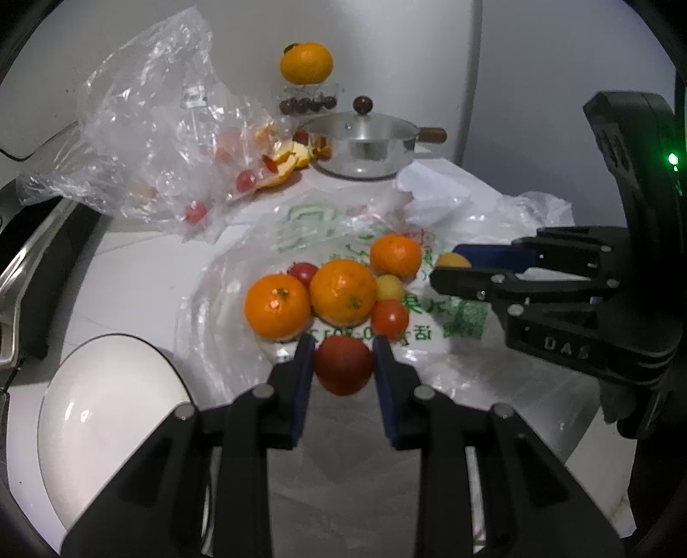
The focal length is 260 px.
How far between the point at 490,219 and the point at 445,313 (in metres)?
0.107

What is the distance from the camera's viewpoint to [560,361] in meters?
0.067

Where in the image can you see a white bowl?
(107, 412)

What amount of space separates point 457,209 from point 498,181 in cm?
38.8

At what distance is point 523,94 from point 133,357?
2.163ft

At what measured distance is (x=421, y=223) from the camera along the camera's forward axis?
21.1 cm

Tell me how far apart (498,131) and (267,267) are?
535mm

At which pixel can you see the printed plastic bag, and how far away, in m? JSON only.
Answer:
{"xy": [309, 223], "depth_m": 0.199}

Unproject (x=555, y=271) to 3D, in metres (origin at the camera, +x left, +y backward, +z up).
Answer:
(-0.140, -0.130, 0.004)

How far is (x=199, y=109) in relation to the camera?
0.223 m

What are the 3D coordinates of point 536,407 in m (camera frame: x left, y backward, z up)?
(-0.134, -0.127, -0.089)

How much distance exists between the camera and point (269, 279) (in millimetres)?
163

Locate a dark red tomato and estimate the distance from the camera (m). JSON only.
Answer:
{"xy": [343, 365], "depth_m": 0.106}

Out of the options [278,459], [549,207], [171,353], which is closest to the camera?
[278,459]

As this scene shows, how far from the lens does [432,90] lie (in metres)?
0.579

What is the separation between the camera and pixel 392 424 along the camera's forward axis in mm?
71

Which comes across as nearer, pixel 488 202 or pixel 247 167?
pixel 247 167

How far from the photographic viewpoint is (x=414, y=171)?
0.196m

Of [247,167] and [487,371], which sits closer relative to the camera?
[487,371]

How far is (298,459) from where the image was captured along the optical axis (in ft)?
0.396

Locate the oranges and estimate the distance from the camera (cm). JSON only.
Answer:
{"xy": [343, 291], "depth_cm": 15.9}
